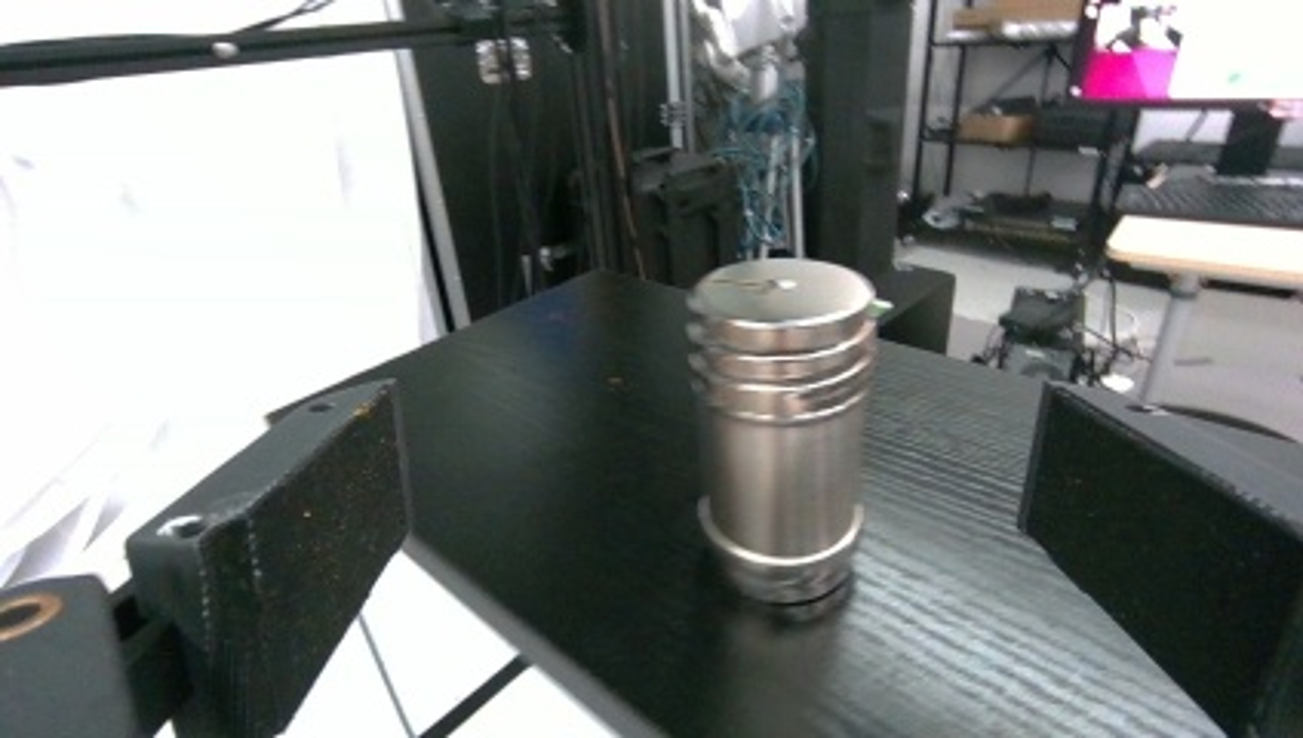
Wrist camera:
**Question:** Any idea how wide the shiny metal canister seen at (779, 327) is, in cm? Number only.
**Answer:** 4

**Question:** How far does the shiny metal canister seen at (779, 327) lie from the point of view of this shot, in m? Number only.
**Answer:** 0.14

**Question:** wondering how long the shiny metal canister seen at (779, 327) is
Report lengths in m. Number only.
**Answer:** 0.09

